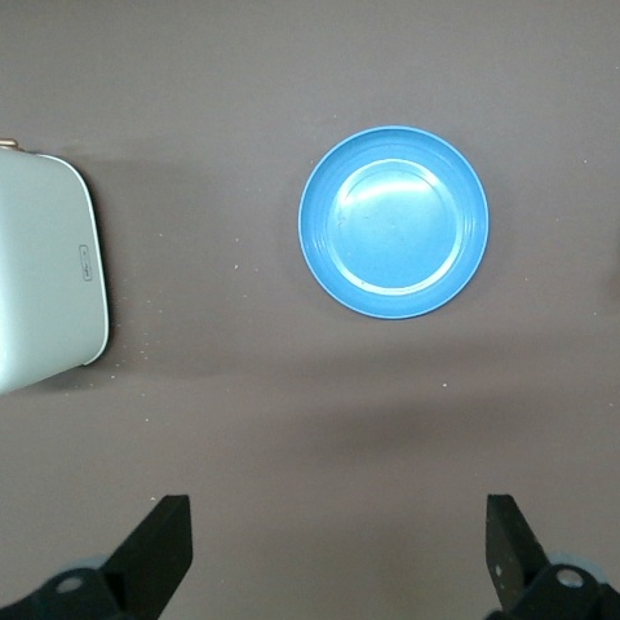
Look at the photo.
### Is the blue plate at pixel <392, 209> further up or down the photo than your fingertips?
up

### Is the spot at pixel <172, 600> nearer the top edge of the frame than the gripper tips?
no

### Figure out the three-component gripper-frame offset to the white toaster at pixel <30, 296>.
left 29.3 cm; up 5.5 cm; forward 28.1 cm

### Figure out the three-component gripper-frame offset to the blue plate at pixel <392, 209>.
right 3.1 cm; up 14.2 cm; forward 38.8 cm

